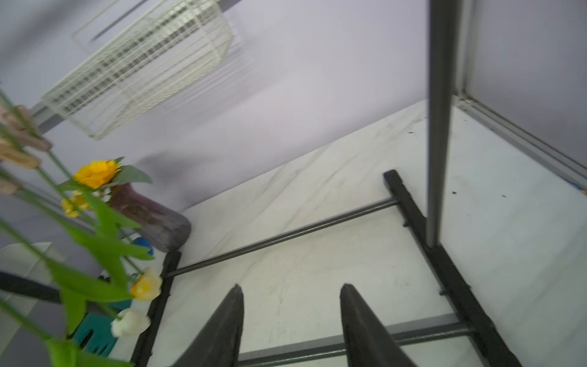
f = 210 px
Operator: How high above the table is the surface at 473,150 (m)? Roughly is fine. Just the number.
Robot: 0.00
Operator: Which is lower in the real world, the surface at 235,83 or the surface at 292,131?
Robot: surface at 292,131
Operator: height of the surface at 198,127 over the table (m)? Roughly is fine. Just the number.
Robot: 0.19
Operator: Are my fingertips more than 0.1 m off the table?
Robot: yes
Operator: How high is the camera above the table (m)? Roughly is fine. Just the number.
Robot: 0.37
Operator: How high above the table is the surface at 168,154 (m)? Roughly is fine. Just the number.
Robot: 0.17
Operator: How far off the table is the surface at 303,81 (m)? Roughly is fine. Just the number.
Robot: 0.17
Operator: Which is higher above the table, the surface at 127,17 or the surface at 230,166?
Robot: surface at 127,17
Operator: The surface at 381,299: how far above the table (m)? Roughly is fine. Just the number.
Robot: 0.00
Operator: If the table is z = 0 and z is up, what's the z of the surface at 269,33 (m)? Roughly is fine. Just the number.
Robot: 0.29
